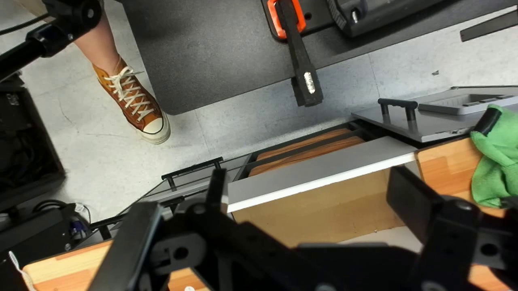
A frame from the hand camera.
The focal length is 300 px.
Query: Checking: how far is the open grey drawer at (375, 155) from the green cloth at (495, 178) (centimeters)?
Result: I'd say 15.3 cm.
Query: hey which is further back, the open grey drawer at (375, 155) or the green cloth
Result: The more distant is the open grey drawer.
